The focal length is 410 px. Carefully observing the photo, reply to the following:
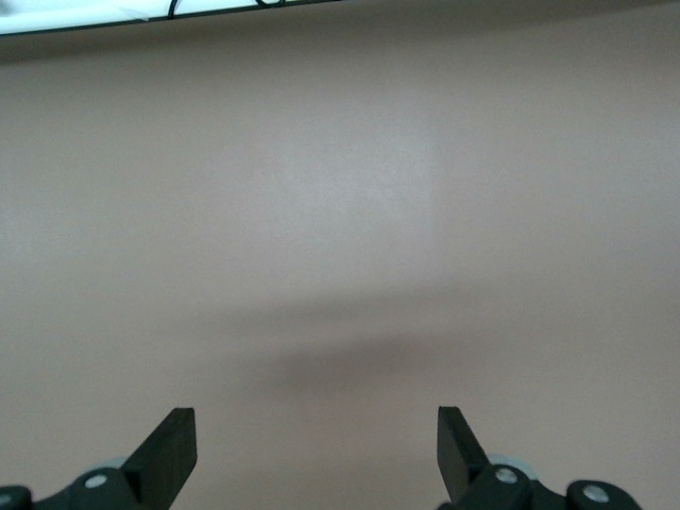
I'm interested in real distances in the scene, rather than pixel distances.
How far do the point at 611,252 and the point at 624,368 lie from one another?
0.16m

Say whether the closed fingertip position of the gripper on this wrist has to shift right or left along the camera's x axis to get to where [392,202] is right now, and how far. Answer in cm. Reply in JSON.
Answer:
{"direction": "right", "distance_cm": 7.5}

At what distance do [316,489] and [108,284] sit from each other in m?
0.40

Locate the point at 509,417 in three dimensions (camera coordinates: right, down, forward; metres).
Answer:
(0.224, 0.212, 0.551)

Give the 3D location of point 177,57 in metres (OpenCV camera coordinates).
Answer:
(-0.216, -0.263, 0.533)

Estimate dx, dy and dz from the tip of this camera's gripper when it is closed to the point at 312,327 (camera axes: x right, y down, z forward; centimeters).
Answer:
(-3.0, 2.8, 38.4)

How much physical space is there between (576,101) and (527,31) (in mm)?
111

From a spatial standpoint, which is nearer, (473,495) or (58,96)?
(473,495)

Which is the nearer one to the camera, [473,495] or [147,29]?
[473,495]

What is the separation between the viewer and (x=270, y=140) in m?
0.54

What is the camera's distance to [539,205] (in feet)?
1.76

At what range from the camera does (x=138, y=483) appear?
4.43 inches

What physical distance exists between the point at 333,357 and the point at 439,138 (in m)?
0.32

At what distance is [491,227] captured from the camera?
0.54m

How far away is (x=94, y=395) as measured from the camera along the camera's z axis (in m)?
0.56

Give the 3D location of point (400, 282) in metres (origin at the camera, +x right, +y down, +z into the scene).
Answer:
(0.075, 0.030, 0.544)

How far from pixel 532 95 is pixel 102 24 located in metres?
0.57

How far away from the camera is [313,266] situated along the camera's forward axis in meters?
0.54

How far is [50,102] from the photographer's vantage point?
53.8 centimetres

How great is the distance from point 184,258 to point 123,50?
28.3 cm

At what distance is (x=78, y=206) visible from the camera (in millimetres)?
544

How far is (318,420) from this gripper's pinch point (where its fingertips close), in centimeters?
42.0

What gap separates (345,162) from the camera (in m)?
0.54

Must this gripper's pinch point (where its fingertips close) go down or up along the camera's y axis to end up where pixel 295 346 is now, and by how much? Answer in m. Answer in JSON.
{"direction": "down", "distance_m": 0.054}
